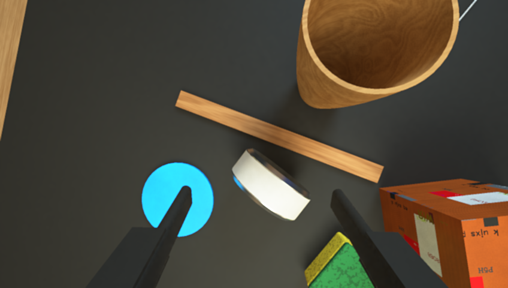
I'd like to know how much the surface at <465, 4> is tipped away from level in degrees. 0
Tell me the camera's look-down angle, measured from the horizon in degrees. 86
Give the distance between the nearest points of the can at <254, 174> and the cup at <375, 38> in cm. 7
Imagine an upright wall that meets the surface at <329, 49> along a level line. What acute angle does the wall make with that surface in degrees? 9
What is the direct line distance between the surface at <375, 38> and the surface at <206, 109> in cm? 20
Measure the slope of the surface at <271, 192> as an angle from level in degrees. 2
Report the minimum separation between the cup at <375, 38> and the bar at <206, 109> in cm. 4
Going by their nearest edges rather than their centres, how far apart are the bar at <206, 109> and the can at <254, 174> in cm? 2
